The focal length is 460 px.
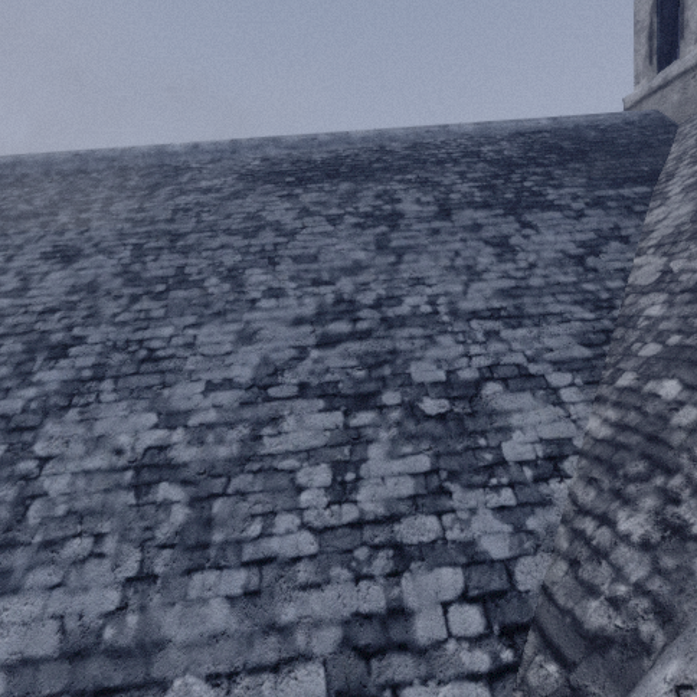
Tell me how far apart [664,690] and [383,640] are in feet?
5.30

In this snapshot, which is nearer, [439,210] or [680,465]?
[680,465]

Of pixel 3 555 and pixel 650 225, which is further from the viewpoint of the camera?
pixel 650 225

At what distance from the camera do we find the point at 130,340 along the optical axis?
4.80m

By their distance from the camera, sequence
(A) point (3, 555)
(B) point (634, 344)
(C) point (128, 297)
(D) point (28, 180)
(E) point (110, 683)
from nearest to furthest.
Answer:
(E) point (110, 683), (A) point (3, 555), (B) point (634, 344), (C) point (128, 297), (D) point (28, 180)

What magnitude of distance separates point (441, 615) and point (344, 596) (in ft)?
2.21

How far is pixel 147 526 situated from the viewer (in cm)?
351

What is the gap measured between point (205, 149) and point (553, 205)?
545 cm

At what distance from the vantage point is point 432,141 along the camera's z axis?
774cm

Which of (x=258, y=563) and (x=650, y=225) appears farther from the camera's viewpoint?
(x=650, y=225)

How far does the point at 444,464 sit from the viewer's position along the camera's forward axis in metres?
3.81

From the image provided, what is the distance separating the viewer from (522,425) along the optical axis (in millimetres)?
4046

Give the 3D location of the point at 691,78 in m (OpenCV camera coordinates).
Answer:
(5.54, -4.34, 7.62)

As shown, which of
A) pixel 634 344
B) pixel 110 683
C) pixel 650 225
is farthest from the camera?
pixel 650 225

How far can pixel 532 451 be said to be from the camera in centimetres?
388

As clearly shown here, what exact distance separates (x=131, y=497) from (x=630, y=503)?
146 inches

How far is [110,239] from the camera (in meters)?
6.13

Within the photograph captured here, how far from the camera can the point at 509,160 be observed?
7.23 metres

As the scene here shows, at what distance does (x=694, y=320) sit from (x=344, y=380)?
3.05 metres

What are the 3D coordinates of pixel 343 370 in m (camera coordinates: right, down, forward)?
(-0.05, 0.22, 4.49)

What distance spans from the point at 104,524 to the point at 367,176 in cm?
573

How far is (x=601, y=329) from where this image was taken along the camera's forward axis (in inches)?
189

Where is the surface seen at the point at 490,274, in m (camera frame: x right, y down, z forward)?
(1.65, -0.85, 5.40)
